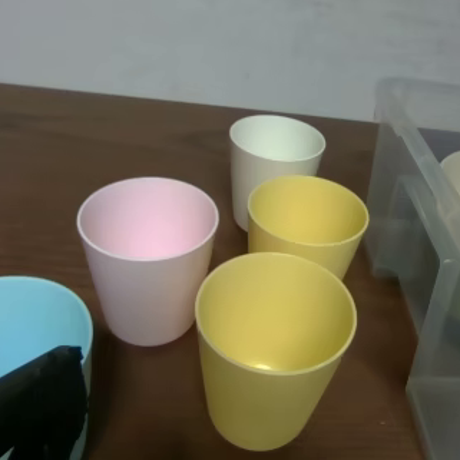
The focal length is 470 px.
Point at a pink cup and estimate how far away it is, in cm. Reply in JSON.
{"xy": [149, 215], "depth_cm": 29.5}
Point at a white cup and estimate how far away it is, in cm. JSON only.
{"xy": [277, 144], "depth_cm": 39.8}
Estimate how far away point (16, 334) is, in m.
0.216
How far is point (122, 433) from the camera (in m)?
0.241
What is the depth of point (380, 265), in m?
0.378
